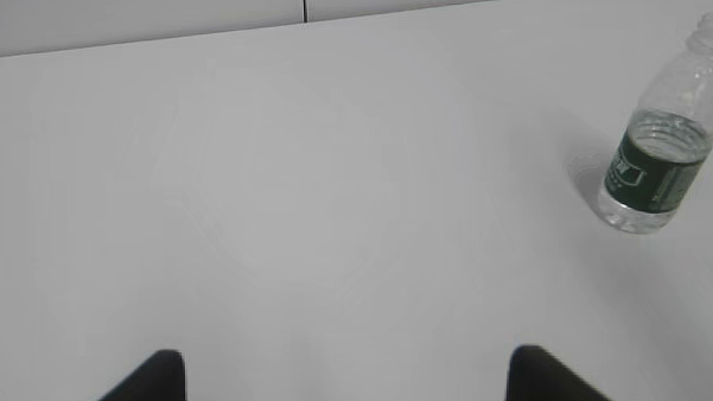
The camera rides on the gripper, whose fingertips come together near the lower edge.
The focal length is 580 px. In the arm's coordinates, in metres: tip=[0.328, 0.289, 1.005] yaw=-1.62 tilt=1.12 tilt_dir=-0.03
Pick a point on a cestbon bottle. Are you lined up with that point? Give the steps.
Cestbon bottle: pixel (656, 148)
Spot straight below the gripper: below the image
Error right in the image ≈ 0.221 m
Error up in the image ≈ 0.270 m
Image right, in the arm's axes = (cos(yaw), sin(yaw)) = (cos(-1.62), sin(-1.62)) = (-0.049, -0.999)
Image up, in the arm's axes = (-sin(yaw), cos(yaw)) = (0.999, -0.049)
Move = error right × image right + error up × image up = 0.221 × (-0.049, -0.999) + 0.270 × (0.999, -0.049) = (0.259, -0.234) m
New position = tip + move = (0.328, 0.289) + (0.259, -0.234) = (0.587, 0.055) m
Length of the move = √(0.259² + (-0.234)²) = 0.349 m
Lined up (within 0.02 m)? 0.349 ≥ 0.02, so no
